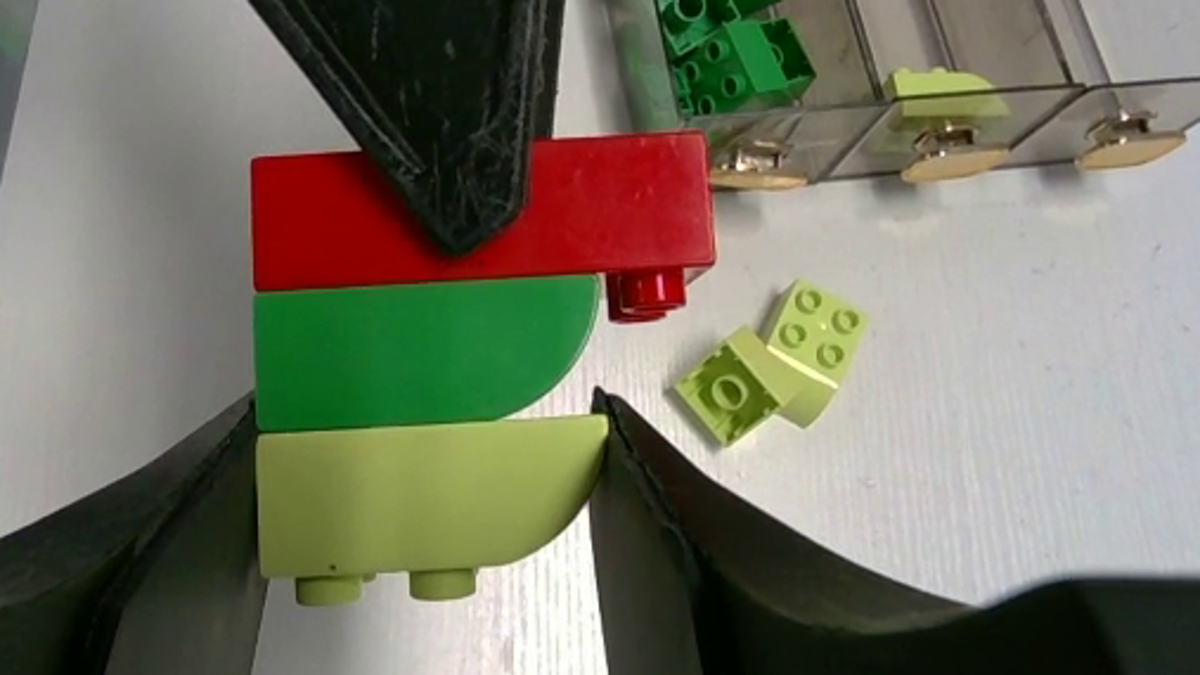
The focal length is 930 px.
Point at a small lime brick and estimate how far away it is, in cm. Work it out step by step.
Pixel: (815, 335)
Edge pixels: (768, 338), (846, 371)
Span in the image = sqrt((846 - 768)^2 + (371 - 338)^2) = 85 px
Actual span: about 3.2 cm
Distance from the camera = focal length * actual span / span in the image = 930 * 3.2 / 85 = 35.0 cm
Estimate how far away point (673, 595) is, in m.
0.088
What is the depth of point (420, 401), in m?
0.124
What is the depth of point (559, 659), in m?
0.333
